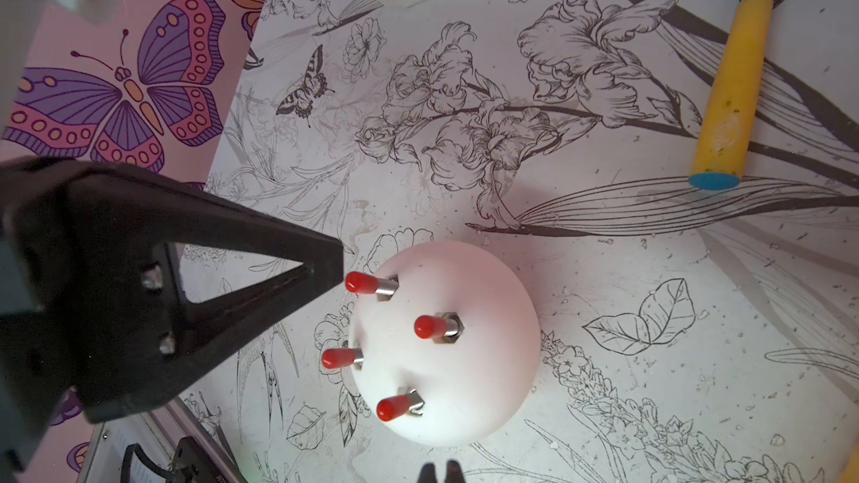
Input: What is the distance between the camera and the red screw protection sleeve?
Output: ~17.8 cm
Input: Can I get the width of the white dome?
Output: ~10.4 cm
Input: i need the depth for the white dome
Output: ~17.3 cm
